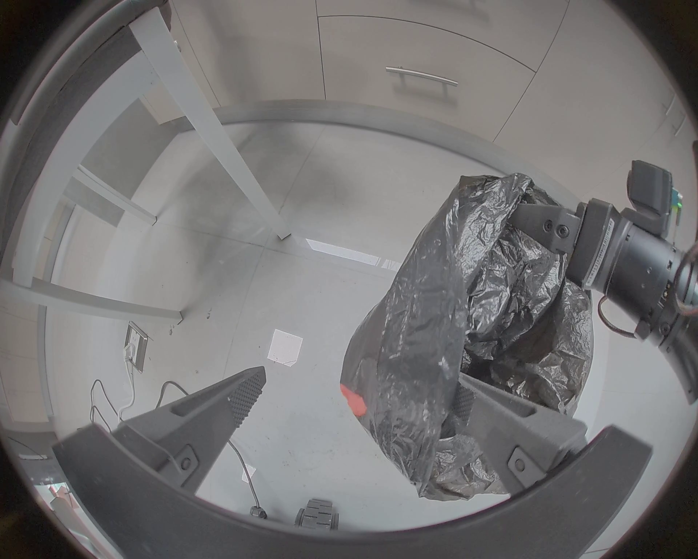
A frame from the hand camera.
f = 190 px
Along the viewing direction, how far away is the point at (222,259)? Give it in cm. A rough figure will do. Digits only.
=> 39
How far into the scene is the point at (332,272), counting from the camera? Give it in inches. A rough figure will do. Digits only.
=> 15
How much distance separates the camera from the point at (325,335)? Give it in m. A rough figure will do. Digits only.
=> 0.35
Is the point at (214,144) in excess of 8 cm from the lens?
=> Yes.
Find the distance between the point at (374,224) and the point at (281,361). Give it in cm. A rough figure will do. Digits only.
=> 35
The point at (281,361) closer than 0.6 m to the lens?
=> Yes.
